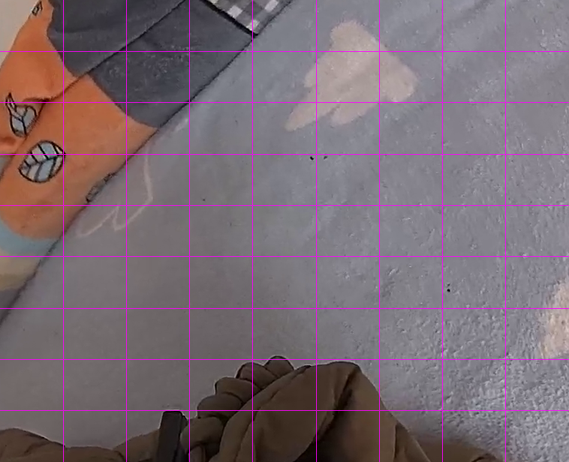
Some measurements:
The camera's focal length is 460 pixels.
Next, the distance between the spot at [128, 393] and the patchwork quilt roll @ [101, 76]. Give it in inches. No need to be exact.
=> 10 inches
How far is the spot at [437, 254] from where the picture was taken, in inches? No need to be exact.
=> 8 inches
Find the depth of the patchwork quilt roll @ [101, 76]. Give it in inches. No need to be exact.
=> 14 inches
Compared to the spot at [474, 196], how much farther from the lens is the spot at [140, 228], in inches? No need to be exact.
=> 7 inches
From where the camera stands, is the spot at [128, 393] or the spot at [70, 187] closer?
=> the spot at [128, 393]
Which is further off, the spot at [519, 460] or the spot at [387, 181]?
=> the spot at [387, 181]
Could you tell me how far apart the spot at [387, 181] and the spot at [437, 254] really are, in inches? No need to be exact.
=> 2 inches
